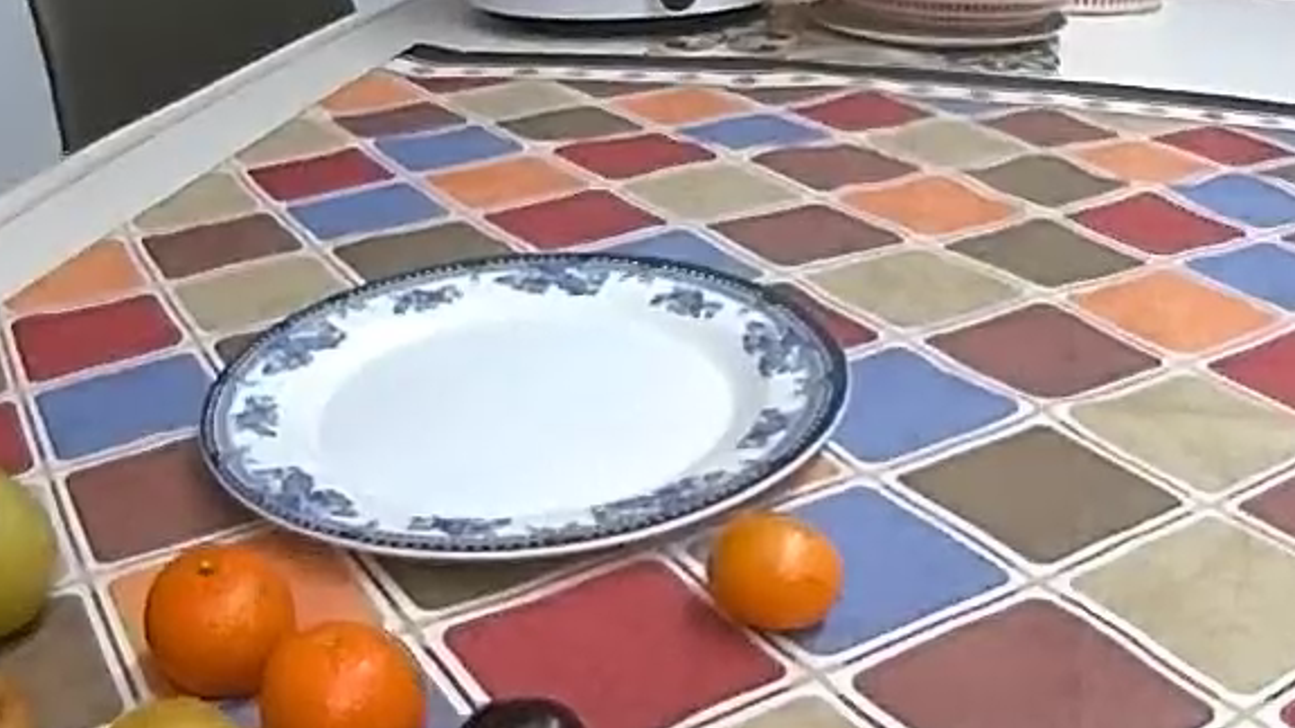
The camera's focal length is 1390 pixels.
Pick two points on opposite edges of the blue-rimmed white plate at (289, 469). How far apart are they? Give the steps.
Real size ≈ 21.4 cm
Edges: (200, 423), (846, 393)
Apparent size = √((846 - 200)² + (423 - 393)²) = 647 px
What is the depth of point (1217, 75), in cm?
95.3
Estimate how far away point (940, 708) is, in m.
0.331
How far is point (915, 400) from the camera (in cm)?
47.8
